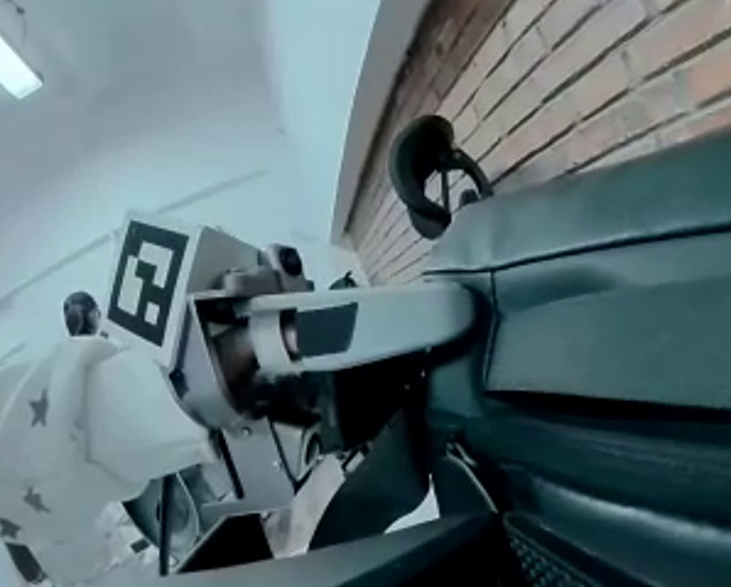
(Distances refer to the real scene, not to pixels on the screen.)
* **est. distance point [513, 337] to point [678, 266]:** 6.5 cm
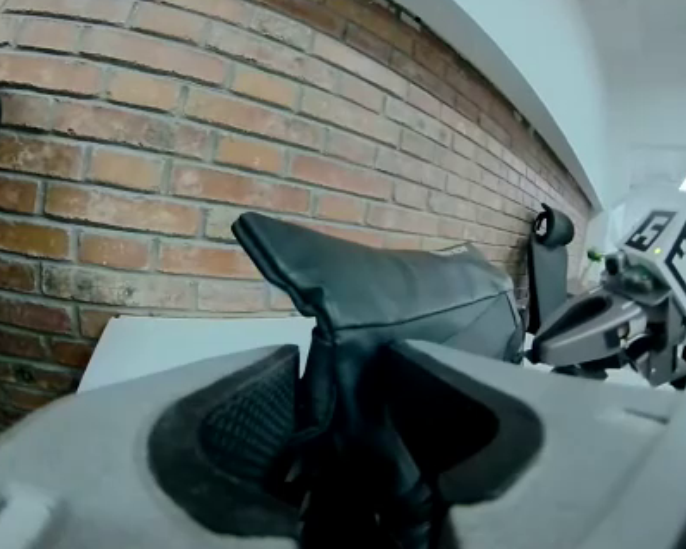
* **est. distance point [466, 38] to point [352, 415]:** 72.9 cm
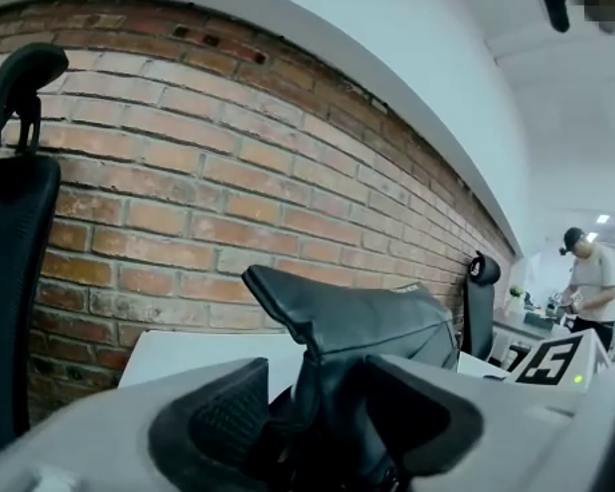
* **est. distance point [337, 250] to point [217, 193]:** 31.4 cm
